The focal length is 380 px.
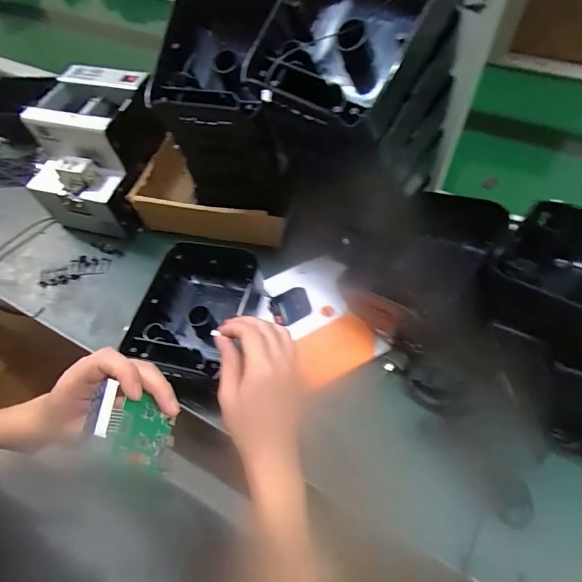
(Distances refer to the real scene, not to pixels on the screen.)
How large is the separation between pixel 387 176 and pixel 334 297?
15.2 cm

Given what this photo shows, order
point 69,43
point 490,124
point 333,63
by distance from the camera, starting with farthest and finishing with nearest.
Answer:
point 69,43 > point 490,124 > point 333,63

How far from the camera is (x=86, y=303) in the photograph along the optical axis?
0.511 meters

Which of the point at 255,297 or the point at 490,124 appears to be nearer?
the point at 255,297

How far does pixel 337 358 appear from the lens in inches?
17.04

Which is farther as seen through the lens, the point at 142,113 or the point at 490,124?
the point at 490,124

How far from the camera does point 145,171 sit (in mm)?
532

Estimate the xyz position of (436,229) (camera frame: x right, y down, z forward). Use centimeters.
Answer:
(16.5, -7.0, 43.7)

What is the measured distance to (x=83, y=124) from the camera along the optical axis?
1.559 feet

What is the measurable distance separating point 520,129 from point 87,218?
74.1 cm

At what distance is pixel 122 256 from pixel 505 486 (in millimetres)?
523

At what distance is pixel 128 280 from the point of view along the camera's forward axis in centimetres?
51.9

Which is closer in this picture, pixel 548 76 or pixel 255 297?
pixel 255 297

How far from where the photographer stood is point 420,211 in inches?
17.37

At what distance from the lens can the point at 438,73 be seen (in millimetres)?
343

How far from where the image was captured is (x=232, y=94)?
0.371m

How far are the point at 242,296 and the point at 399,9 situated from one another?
13.03 inches

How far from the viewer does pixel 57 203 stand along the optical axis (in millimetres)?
524

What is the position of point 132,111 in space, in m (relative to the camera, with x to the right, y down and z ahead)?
(-0.212, -0.240, 0.514)

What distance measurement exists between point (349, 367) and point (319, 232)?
0.182 meters

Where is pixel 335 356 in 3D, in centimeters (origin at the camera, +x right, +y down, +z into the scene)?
(5.1, 7.4, 43.4)

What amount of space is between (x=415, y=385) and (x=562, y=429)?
0.433 ft

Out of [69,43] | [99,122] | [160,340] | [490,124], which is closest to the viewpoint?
[160,340]
